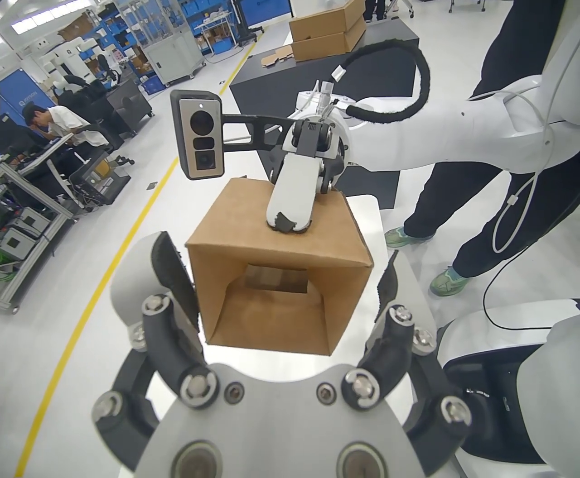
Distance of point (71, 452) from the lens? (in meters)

Approximately 1.045 meters.

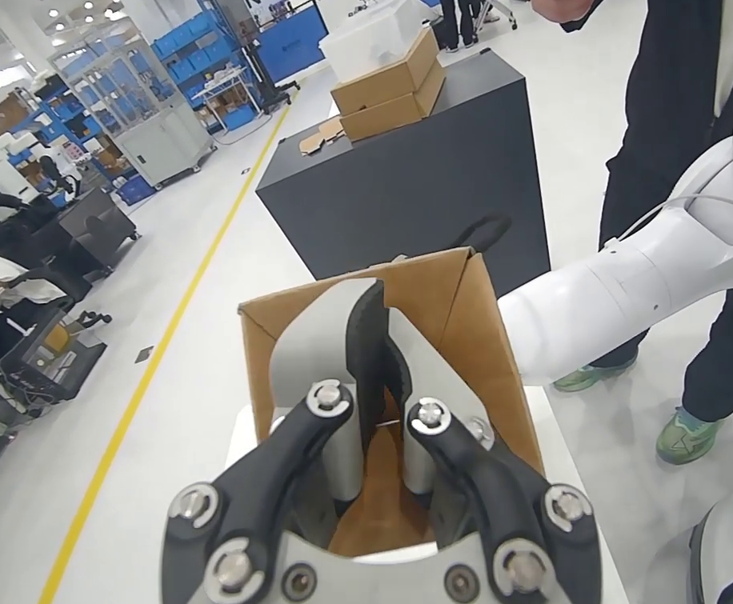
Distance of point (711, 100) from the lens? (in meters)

Approximately 0.429 meters.

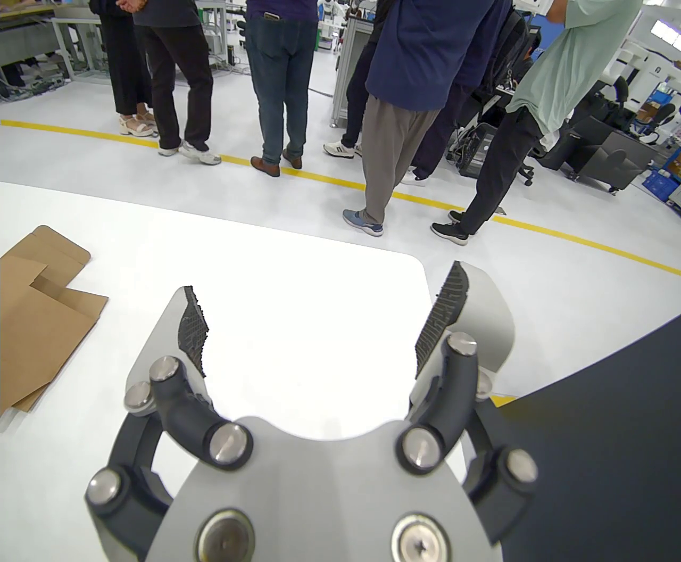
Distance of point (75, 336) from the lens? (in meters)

Approximately 0.300 meters.

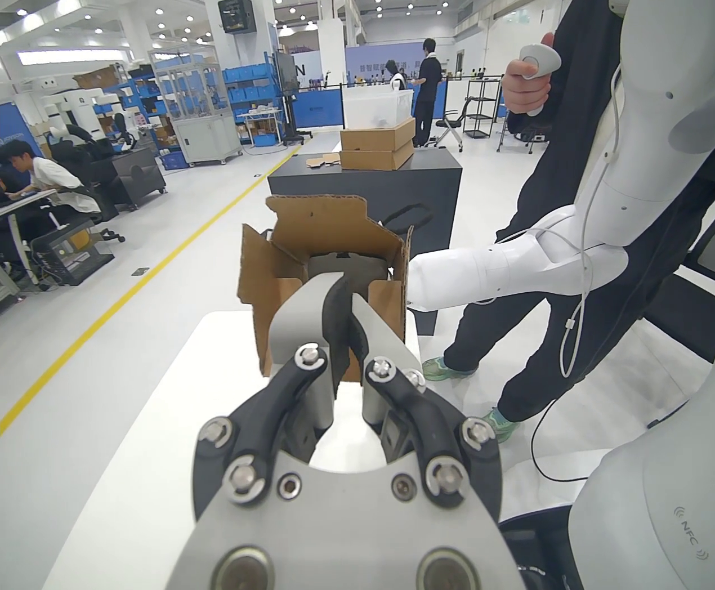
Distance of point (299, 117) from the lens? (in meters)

Approximately 5.930 meters.

